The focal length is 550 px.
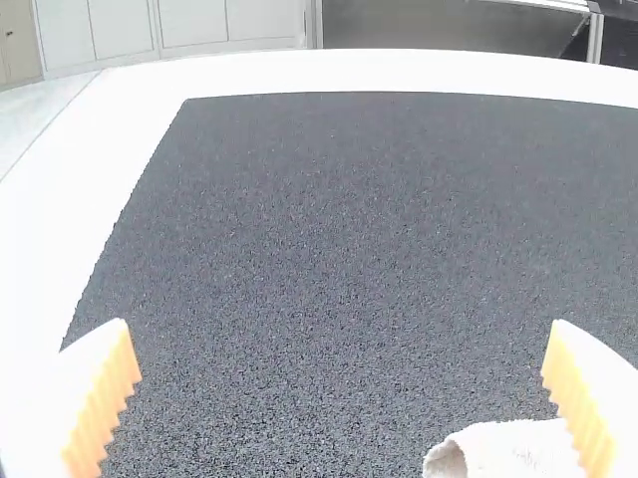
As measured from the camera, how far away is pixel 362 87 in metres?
0.772

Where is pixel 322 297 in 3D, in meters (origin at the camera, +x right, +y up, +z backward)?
(-0.019, -0.037, -0.422)

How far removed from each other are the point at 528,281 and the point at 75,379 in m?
0.401

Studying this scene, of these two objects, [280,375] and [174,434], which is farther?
[280,375]

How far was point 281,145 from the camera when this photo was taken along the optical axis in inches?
24.32

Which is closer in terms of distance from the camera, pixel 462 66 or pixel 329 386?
pixel 329 386

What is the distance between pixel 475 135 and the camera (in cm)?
64.0

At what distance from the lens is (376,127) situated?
65.0cm

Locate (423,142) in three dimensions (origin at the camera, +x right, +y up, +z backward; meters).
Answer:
(0.087, 0.122, -0.622)

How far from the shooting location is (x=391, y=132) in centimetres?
64.0

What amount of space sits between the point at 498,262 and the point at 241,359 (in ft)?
0.747

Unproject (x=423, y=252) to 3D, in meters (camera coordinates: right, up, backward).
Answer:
(0.064, -0.003, -0.464)

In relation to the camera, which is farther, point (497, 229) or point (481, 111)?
point (481, 111)

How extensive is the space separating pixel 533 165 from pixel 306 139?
10.38 inches

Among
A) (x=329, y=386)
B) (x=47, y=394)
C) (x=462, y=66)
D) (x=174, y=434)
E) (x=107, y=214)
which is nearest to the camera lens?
(x=47, y=394)

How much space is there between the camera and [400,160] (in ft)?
1.926

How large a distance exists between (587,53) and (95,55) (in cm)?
324.9

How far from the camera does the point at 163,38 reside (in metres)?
3.247

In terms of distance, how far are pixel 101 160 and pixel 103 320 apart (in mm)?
296

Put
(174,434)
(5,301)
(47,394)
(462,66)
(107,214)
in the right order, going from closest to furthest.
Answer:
(47,394) < (174,434) < (5,301) < (107,214) < (462,66)

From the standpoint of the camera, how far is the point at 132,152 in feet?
2.052

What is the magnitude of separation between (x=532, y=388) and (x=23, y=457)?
0.338 meters

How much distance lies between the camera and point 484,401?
1.119 ft
